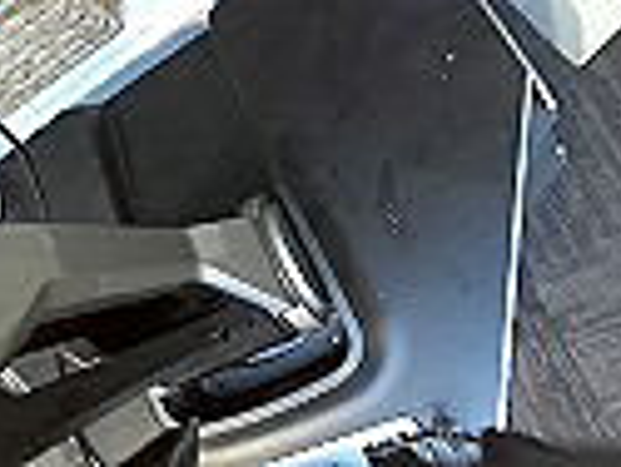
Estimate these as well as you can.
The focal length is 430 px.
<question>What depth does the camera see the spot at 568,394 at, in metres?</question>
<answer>0.667</answer>
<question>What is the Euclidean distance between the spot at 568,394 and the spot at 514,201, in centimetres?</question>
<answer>44.0</answer>
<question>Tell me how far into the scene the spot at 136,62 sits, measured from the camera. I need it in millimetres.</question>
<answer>714</answer>
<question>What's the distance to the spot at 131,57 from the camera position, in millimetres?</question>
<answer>713</answer>
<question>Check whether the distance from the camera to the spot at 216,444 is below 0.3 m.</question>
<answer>No</answer>
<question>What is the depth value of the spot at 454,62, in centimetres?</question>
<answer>40.4</answer>
